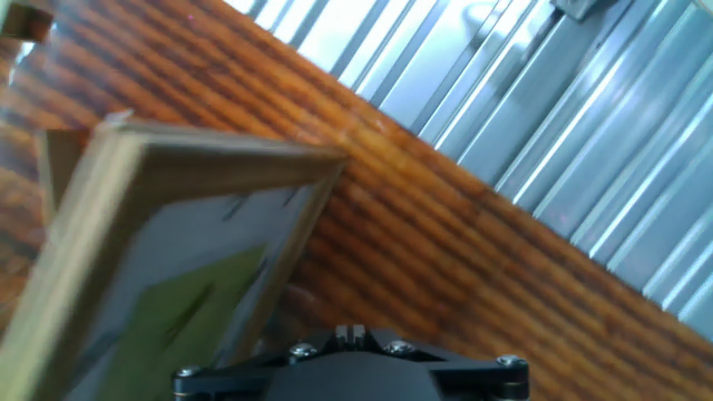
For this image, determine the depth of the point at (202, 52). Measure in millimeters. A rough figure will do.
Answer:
408mm.
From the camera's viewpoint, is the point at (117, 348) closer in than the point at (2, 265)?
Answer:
Yes.
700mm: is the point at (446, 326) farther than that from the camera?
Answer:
No.
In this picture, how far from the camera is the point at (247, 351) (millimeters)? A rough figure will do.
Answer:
436mm.
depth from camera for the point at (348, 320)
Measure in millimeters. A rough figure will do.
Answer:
440mm.
